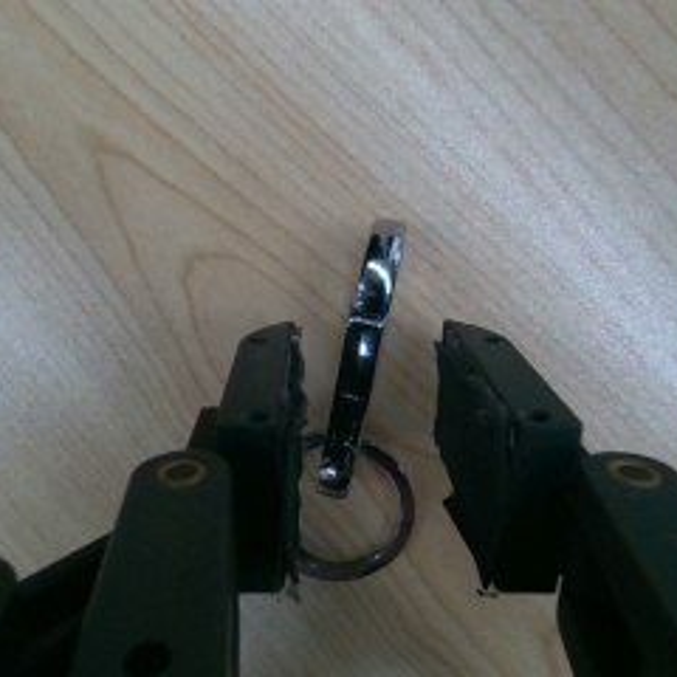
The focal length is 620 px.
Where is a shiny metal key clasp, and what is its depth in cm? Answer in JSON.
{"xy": [365, 331], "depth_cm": 9.6}
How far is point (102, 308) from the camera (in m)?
0.119
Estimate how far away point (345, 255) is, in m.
0.116
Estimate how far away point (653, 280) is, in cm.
11.2
